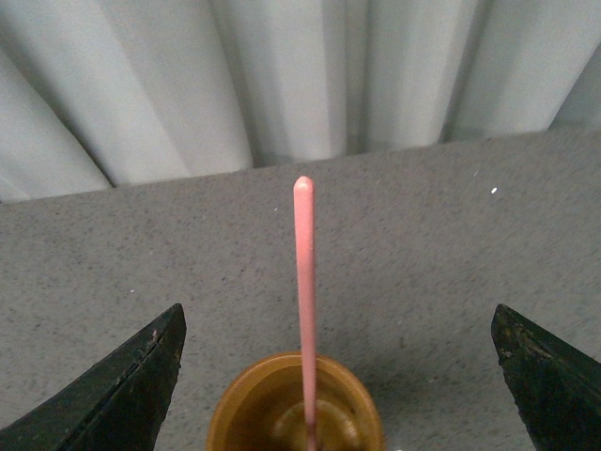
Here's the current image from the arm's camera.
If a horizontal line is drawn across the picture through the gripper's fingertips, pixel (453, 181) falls above it.
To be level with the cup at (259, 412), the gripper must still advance 5.1 cm.
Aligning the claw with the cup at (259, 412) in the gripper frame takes 3.1 cm to the left and 12.0 cm down.
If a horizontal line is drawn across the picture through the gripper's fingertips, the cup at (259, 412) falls below it.
